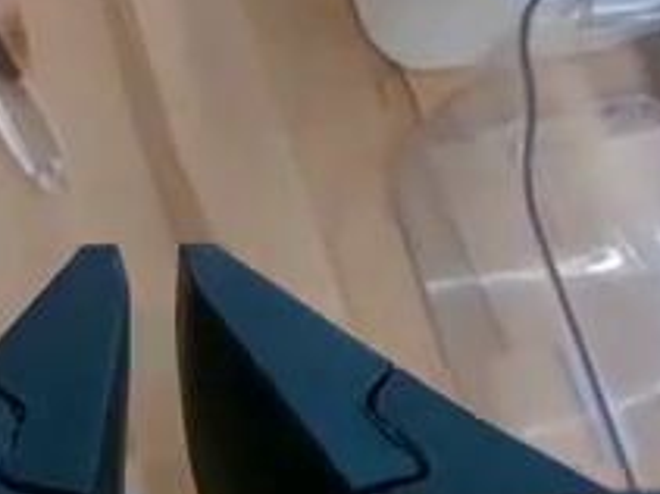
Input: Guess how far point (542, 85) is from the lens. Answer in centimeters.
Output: About 44.4 cm
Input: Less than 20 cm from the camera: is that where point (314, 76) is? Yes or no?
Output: No
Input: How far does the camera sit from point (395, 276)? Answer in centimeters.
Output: About 39.3 cm
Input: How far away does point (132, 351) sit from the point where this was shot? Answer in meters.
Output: About 0.345 m
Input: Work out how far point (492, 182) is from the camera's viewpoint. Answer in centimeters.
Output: About 42.1 cm
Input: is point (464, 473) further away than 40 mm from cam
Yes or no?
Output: Yes
